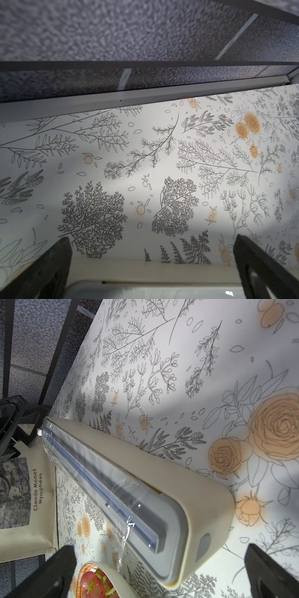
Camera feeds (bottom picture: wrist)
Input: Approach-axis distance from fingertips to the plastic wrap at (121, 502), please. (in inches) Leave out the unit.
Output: 1.5
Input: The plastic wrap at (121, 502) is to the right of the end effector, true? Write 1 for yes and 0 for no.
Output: 0
